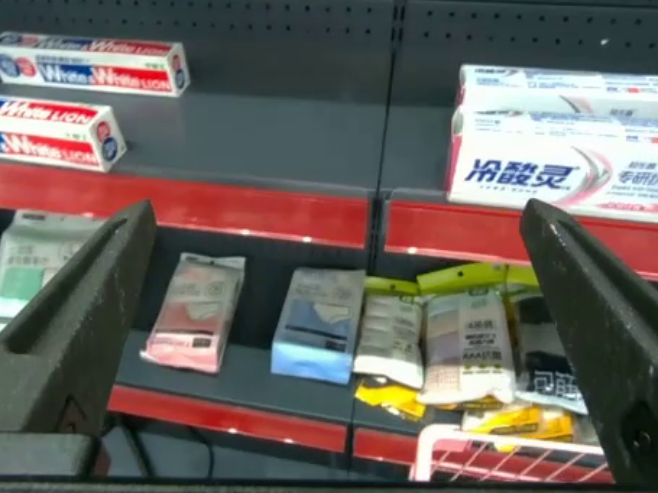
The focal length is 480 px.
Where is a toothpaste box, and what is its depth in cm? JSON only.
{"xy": [90, 64], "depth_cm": 48.4}
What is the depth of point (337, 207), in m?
0.364
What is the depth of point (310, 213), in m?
0.369
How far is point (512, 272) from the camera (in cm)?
73.5
